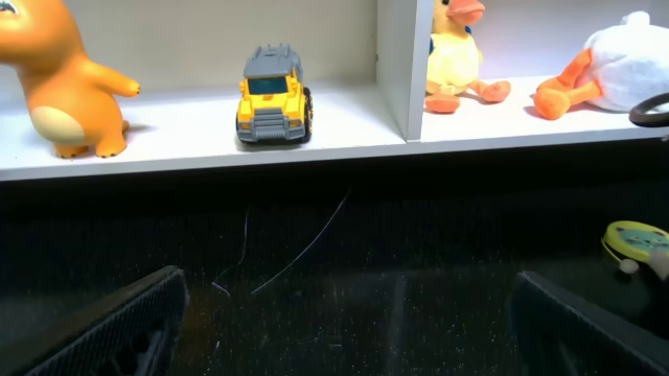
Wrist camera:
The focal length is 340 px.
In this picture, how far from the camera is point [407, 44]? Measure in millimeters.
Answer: 266mm.
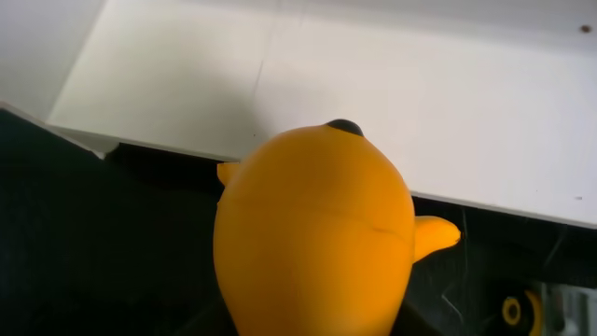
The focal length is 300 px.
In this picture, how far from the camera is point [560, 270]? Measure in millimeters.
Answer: 270mm.
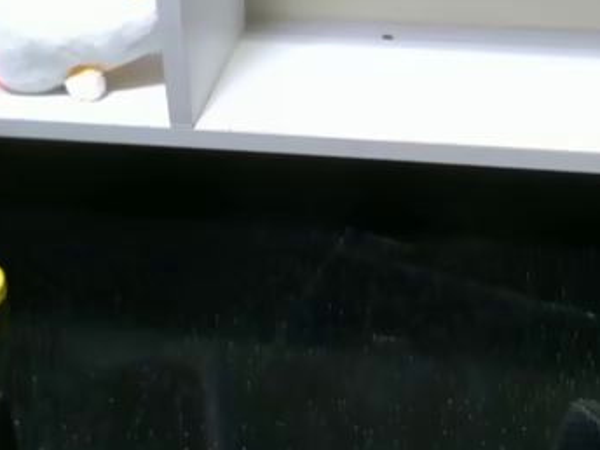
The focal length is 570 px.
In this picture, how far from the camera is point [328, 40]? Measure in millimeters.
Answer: 417mm.
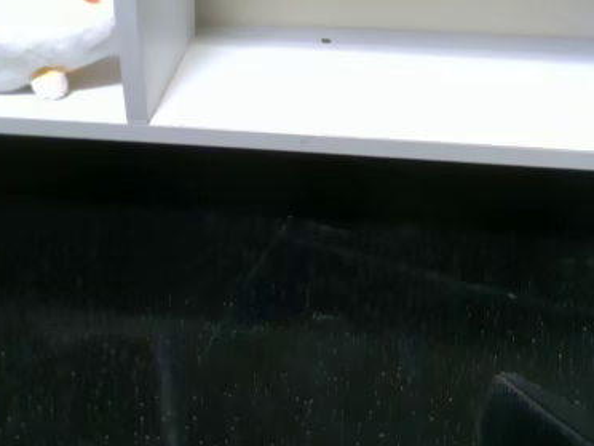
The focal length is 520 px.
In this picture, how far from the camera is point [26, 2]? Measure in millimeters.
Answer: 288mm.
